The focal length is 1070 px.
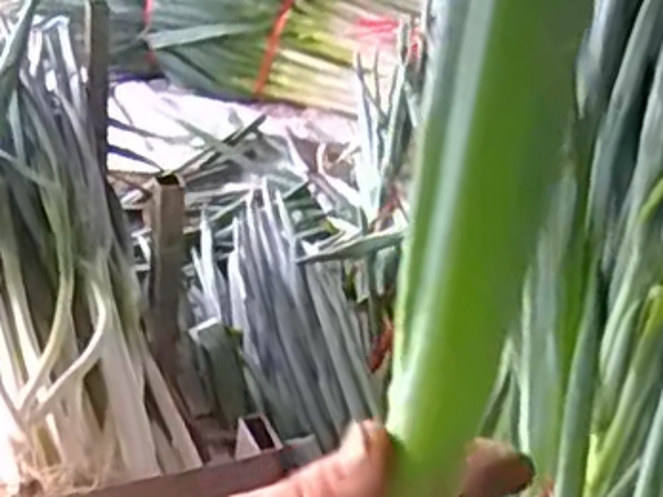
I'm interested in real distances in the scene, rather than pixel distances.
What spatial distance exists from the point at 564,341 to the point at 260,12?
3.981 feet

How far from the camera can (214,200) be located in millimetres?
1662

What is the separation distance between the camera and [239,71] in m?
1.95

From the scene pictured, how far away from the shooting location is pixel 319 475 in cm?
28.3

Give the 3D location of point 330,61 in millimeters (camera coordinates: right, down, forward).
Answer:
(-6, -331, 1933)

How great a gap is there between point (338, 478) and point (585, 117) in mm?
611

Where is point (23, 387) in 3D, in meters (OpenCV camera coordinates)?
(-0.241, 0.110, 0.819)

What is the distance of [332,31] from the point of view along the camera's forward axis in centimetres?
191.3

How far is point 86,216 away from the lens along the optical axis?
39.07 inches

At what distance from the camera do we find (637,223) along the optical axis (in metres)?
0.81

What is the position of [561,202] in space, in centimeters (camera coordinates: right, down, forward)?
(16.3, -3.4, 83.6)

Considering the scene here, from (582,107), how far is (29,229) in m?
0.49

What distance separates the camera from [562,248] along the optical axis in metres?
0.84

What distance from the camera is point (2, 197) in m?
0.99

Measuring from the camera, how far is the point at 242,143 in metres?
1.79

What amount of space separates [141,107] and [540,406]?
4.110 ft
